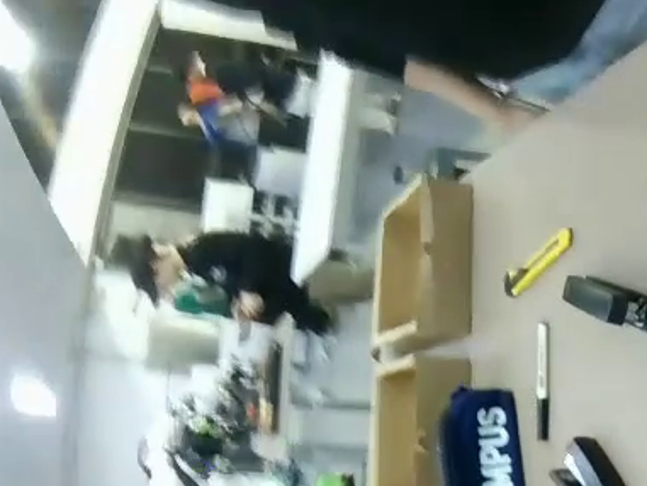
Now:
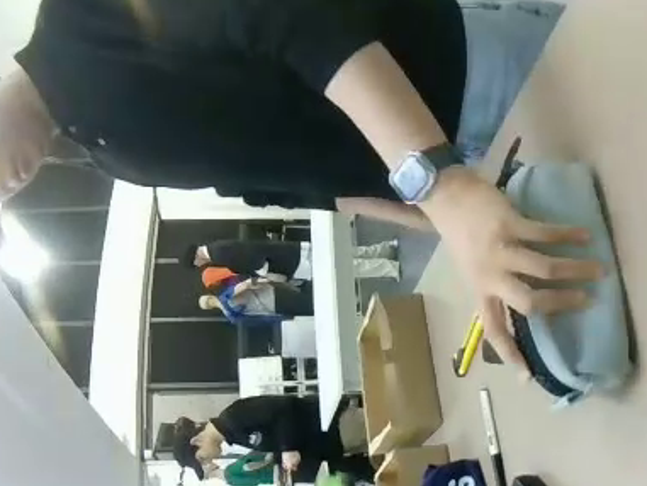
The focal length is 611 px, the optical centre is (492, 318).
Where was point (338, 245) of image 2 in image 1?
[353, 95]
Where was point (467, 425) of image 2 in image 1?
[506, 350]
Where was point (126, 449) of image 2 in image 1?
[78, 258]
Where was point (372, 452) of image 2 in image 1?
[378, 343]
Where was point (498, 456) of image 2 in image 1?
[546, 400]
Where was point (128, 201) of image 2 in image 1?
[128, 1]
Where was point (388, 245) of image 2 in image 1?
[390, 98]
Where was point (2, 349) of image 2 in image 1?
out of view
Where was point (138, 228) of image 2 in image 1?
[134, 33]
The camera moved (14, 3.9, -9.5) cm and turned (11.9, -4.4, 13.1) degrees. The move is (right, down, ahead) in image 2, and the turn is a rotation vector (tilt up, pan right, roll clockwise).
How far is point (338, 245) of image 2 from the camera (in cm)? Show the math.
Match in image 1: (353, 95)
Lens distortion: too large to triangulate
Depth by eye ≈ 233.7 cm
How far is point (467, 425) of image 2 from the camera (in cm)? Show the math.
Match in image 1: (506, 350)
Lens distortion: small
With the camera's turn undone = (506, 350) rotated by (-11.9, 4.4, -13.1) degrees = (576, 470)
Disparity in x = 576 − 467 = 109 px
Pixels from centre = 576 − 492 = 84 px
Depth = (focal length × move right − pixels from centre × move ahead) / disparity = (611 × 14 − 84 × (-9.5)) / 109 = (8554 − (-798)) / 109 = 9352 / 109 = 85.8 cm
